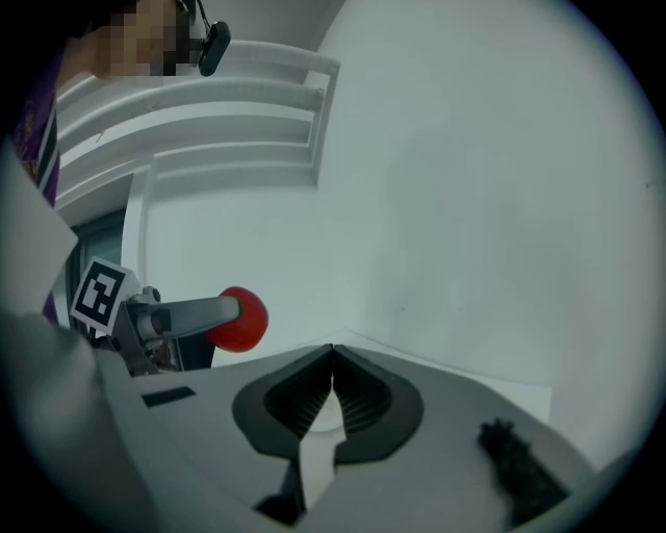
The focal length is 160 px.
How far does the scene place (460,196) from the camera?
25.6 centimetres

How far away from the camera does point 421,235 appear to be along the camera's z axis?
1.174 ft

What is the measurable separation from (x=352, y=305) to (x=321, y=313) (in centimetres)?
16.9

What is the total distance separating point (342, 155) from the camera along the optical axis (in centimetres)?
58.1

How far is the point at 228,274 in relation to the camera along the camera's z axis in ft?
1.979

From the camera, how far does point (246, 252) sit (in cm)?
65.0

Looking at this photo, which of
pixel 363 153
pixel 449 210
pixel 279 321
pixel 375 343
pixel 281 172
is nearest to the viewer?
pixel 449 210

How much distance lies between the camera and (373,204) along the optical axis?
1.604 feet

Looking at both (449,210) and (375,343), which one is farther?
(375,343)

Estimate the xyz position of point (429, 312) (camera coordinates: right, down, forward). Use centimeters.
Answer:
(24.9, 12.4, 36.7)

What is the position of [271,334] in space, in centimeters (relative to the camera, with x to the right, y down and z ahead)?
(-28.1, 31.0, 64.1)

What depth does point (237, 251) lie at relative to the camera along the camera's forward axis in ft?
2.082

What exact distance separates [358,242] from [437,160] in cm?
37.5

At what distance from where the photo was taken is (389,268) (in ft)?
1.555

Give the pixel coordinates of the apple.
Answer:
(244, 319)

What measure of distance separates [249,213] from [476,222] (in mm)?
827

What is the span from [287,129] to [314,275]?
0.922 meters

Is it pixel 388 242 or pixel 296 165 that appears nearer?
pixel 388 242
